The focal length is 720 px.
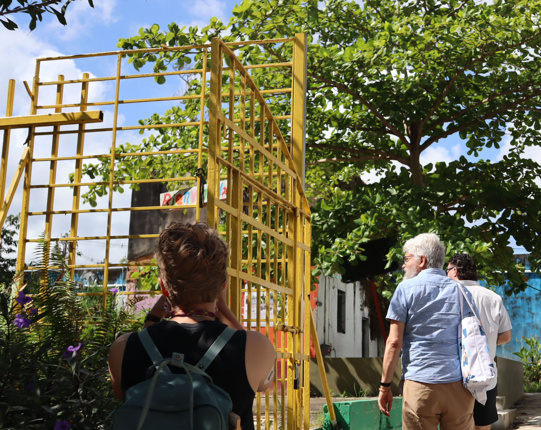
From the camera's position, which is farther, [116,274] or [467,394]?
[116,274]

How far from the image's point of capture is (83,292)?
5585 mm

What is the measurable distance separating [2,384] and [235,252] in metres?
1.37

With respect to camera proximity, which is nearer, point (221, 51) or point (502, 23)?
point (221, 51)

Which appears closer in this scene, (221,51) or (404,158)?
(221,51)

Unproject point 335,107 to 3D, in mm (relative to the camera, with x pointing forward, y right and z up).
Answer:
(12555, 1129, 1885)

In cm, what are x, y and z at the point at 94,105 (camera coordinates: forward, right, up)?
(671, -163, 102)

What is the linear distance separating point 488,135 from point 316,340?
27.9 ft

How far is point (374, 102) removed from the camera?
12.0 m

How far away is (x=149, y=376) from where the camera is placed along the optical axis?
2.19 meters

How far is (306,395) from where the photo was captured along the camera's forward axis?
5074 mm

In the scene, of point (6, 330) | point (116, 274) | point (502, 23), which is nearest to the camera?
point (6, 330)

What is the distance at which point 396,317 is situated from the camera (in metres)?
4.75

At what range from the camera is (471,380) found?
4.53m

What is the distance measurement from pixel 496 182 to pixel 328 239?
3.02m

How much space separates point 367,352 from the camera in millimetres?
23475

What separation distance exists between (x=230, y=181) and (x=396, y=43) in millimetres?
7460

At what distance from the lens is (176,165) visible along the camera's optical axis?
12.1 metres

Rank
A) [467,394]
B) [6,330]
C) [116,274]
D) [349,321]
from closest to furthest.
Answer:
[6,330], [467,394], [349,321], [116,274]

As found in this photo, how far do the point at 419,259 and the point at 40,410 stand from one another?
2869 millimetres

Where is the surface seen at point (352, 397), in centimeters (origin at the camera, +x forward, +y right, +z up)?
(1134, 127, -283)

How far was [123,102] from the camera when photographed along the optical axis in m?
6.38

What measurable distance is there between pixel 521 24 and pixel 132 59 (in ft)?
18.8
